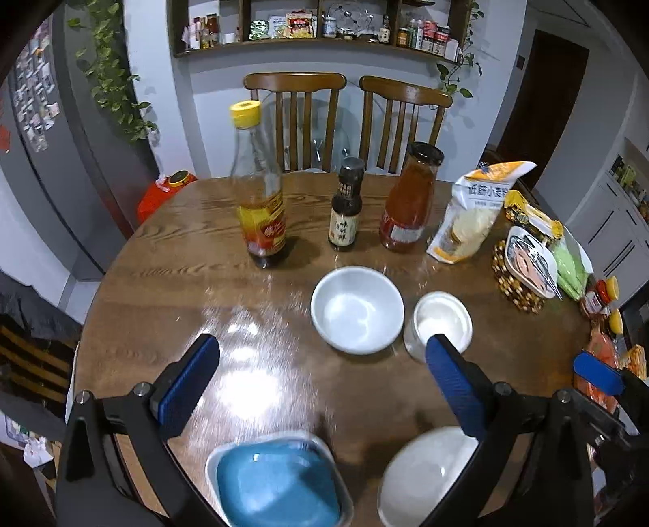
Q: Please tell me the depth of the round wooden table located at (170, 284) as seen from the camera.
A. 0.347 m
B. 0.244 m
A: A. 0.347 m
Q: Please tell me the depth of the flour bag located at (471, 219) as seen from the camera.
A. 0.220 m
B. 0.326 m
A: B. 0.326 m
Q: Please tell me the depth of the small white bowl located at (357, 310) as seen from the camera.
A. 0.335 m
B. 0.155 m
C. 0.725 m
A: A. 0.335 m
Q: Please tell me the depth of the beaded basket located at (518, 294) as seen from the camera.
A. 0.352 m
B. 0.165 m
A: A. 0.352 m
Q: Please tell me the depth of the white ramekin located at (441, 320) as seen from the camera.
A. 0.456 m
B. 0.303 m
C. 0.201 m
A: B. 0.303 m
Q: Please tell me the depth of the spot at pixel (182, 353) as seen from the camera.
A. 0.454 m
B. 0.284 m
A: B. 0.284 m
Q: the spot at pixel (524, 154) vs the spot at pixel (259, 431), which is further away
A. the spot at pixel (259, 431)
B. the spot at pixel (524, 154)
A: B. the spot at pixel (524, 154)
Q: What distance is the spot at pixel (247, 264) from the camera at?
A. 0.378 m
B. 0.188 m
A: A. 0.378 m
